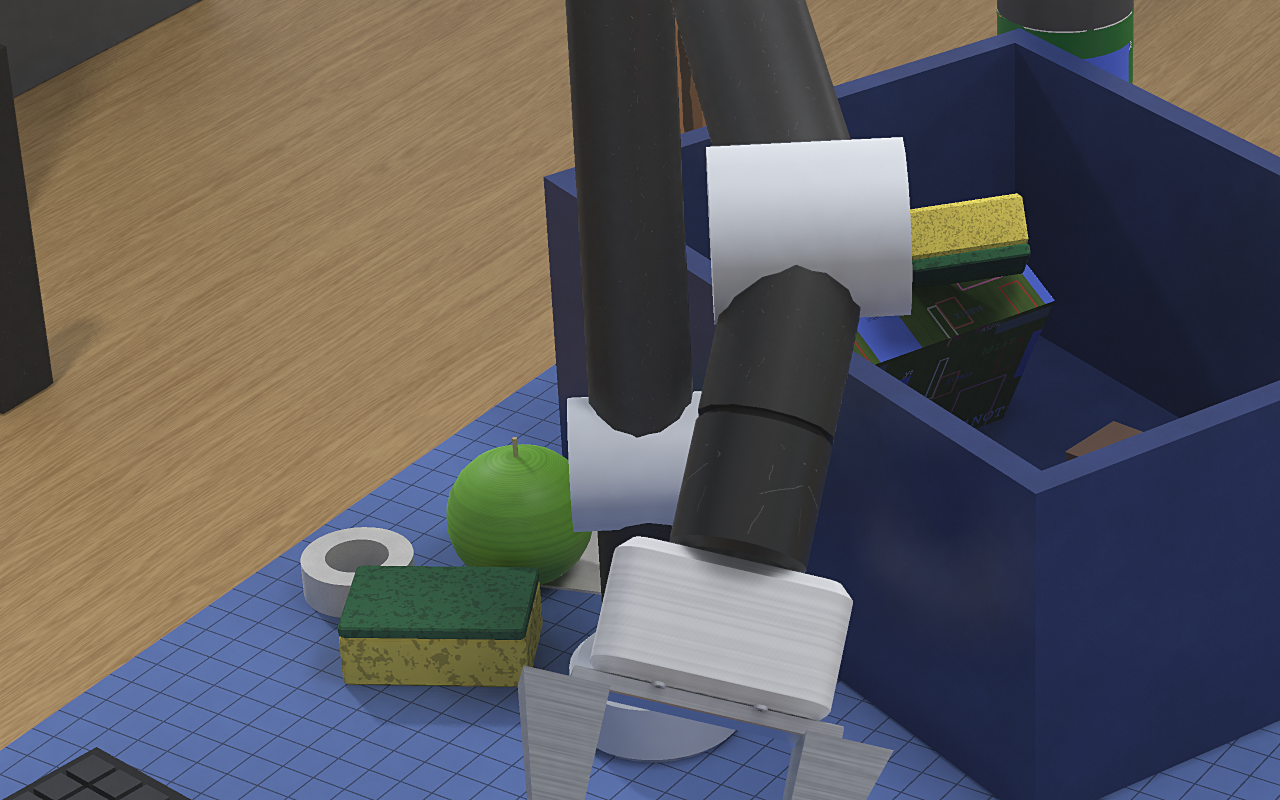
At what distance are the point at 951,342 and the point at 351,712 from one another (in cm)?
35.9

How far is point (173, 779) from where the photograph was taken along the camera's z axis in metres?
1.733

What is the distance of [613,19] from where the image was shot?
1.603 meters

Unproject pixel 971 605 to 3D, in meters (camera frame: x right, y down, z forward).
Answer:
(0.146, 0.090, 1.654)

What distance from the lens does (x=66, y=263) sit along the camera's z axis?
387.3 centimetres

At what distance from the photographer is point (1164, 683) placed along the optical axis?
65.91 inches

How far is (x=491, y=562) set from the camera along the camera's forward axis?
6.017ft

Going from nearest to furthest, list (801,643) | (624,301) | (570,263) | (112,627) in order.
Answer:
1. (801,643)
2. (624,301)
3. (570,263)
4. (112,627)

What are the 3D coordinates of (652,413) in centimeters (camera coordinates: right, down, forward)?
(0.6, 0.6, 166.0)

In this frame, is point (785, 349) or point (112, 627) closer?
point (785, 349)

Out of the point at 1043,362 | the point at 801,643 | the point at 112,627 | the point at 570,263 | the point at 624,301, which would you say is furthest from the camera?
the point at 112,627

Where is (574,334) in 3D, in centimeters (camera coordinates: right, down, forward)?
(-3.3, -3.3, 190.7)

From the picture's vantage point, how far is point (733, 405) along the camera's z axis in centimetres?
123.6

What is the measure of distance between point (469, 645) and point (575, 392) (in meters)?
0.197

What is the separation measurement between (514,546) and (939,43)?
8.252ft

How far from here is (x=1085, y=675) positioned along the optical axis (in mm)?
1644

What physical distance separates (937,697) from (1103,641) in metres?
0.096

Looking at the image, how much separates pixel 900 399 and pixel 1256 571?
0.179 meters

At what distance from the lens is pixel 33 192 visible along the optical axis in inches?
158.65

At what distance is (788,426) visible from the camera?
4.040ft

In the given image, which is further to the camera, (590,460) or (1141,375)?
(1141,375)

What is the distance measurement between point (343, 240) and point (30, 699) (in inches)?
34.52
